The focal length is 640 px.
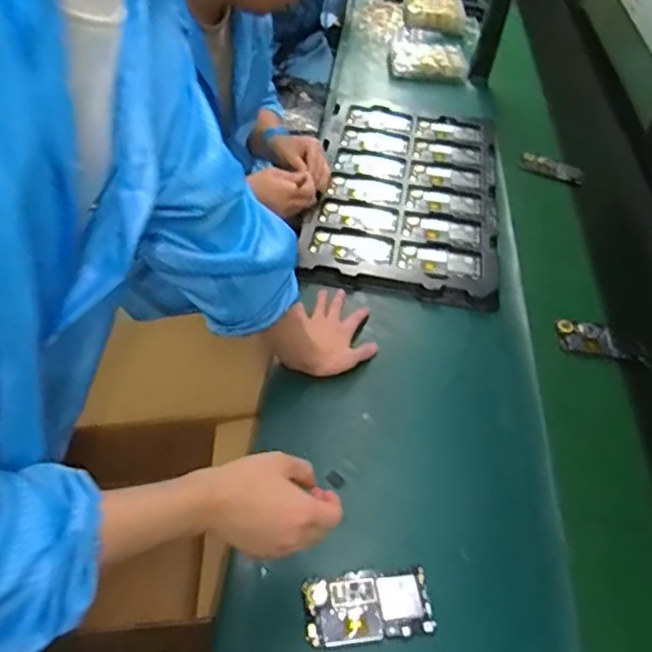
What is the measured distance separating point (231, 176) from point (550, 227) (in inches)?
34.66

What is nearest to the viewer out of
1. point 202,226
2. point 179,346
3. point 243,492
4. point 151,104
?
point 151,104

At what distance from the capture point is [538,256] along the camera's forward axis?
4.039ft

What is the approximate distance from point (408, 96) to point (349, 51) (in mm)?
247

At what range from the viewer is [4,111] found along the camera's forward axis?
0.247 meters

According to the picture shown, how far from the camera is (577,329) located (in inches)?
38.07

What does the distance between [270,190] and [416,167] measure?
0.380 meters

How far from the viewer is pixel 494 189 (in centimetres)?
118.9

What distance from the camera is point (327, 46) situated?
1.932 meters

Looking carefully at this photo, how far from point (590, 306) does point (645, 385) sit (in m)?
0.366

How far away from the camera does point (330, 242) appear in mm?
1044

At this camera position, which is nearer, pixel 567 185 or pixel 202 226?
pixel 202 226

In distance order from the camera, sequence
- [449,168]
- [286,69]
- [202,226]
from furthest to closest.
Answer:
[286,69] > [449,168] > [202,226]

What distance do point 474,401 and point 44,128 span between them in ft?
2.203

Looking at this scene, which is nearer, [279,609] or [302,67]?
[279,609]

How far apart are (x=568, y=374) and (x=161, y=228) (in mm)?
633

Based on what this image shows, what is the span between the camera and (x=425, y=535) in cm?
71.8

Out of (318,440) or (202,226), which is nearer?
(202,226)

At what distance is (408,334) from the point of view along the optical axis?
92.6cm

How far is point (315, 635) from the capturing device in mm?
631

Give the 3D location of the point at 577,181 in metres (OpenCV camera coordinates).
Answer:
(0.509, -0.293, 1.305)

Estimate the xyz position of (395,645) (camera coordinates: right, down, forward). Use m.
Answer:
(0.067, 0.310, 0.627)

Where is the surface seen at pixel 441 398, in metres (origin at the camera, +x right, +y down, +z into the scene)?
(0.153, 0.096, 0.855)
